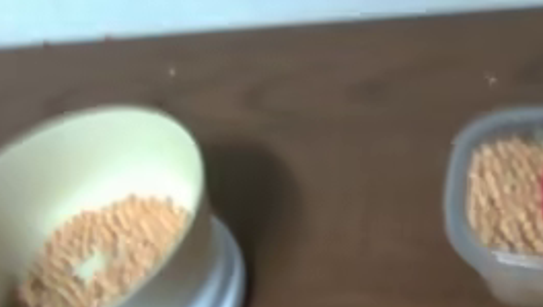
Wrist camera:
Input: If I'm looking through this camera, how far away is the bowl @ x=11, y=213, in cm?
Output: 45.6 centimeters.
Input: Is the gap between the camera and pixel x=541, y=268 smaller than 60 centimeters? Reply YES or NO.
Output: YES.
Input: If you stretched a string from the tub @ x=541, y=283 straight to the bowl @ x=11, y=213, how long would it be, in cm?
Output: 33.0 centimeters.
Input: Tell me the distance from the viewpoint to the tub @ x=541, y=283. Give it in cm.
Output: 33.5 centimeters.
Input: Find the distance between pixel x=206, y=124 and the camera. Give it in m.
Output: 0.583 meters.
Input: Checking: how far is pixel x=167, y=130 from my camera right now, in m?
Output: 0.439 meters.
